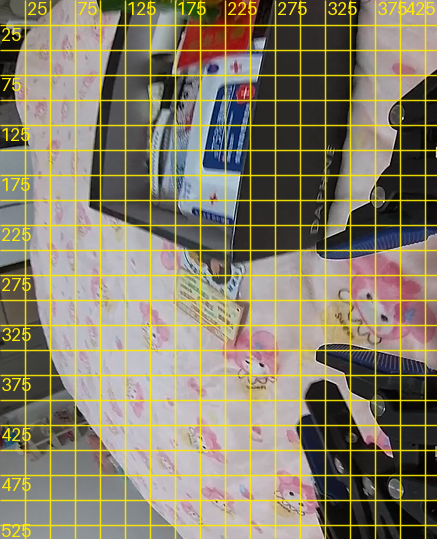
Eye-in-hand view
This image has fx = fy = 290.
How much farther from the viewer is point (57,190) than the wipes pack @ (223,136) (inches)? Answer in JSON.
{"value_in": 20.9}
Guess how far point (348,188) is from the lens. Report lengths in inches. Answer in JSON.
{"value_in": 7.9}
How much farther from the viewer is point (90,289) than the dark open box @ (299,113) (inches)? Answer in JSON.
{"value_in": 18.1}
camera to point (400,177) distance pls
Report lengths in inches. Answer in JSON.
{"value_in": 2.5}
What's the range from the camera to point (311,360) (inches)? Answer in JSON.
{"value_in": 9.6}
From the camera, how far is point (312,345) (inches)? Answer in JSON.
{"value_in": 9.5}
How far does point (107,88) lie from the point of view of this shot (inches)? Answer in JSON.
{"value_in": 10.4}
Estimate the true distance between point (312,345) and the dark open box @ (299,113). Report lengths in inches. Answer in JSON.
{"value_in": 7.6}
